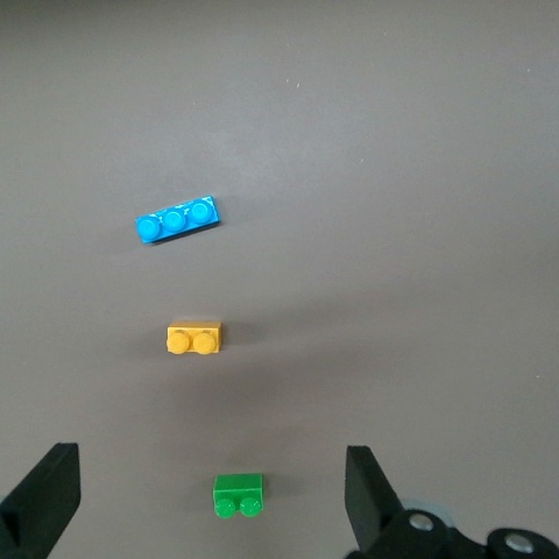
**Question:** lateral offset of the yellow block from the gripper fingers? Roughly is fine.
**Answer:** Left 2 inches

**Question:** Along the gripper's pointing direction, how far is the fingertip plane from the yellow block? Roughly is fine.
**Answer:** About 15 inches

